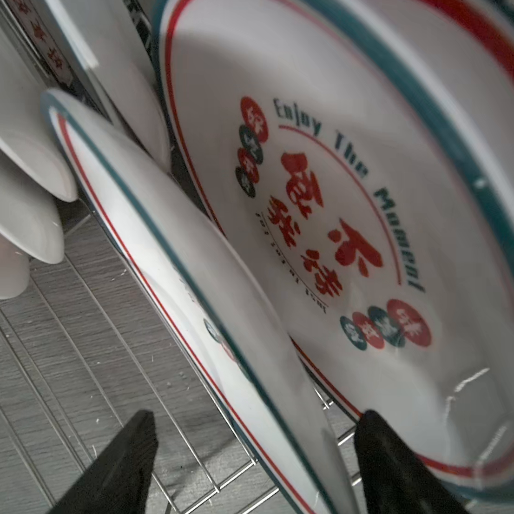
> Find the gripper displacement, left-right and up-down in the camera view, that aligns it with the plate at pixel (359, 198).
3.1 centimeters to the right and 5.8 centimeters up
> Along the approach direction, how far is the plate at pixel (359, 198) past the fingertips?
roughly 2.6 centimeters
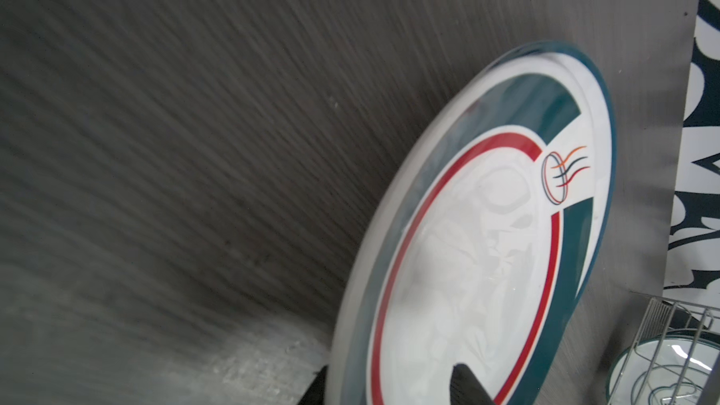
> Find the gripper displacement, left-right and up-down in the camera view, that aligns it with the plate at pixel (477, 253).
4.5 centimeters to the right and 1.5 centimeters up
> Along the approach direction, how far is the plate at pixel (477, 253) past the fingertips?
roughly 5.6 centimeters
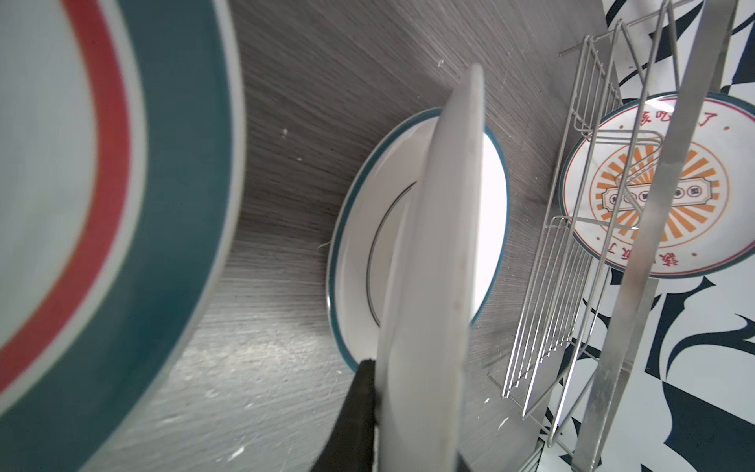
> Find the gripper displacement, left-right and up-down in the camera view, that aligns it with the plate at pixel (122, 113).
6.0 centimeters to the left and 8.2 centimeters up
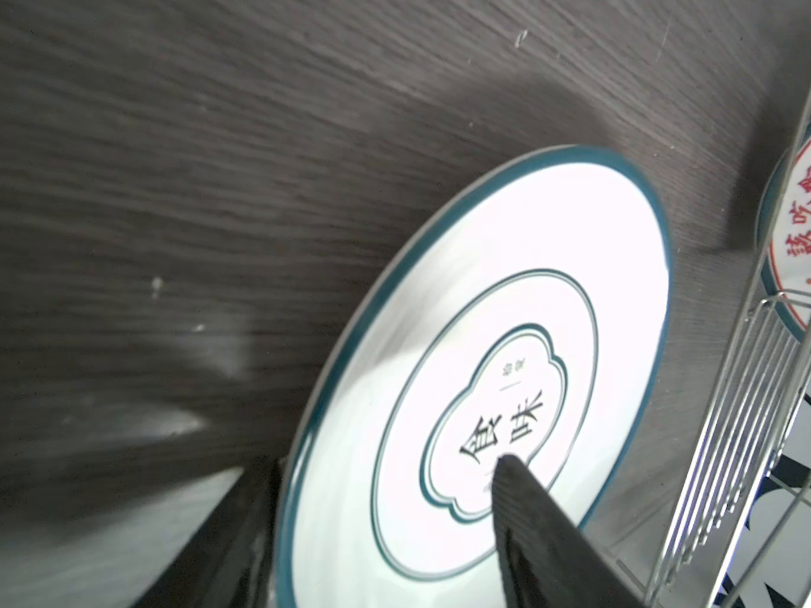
> Find the gripper displacement, left-right and up-down in the camera view, that aligns it with the plate at pixel (500, 346).
4.1 centimeters to the right and 0.2 centimeters up
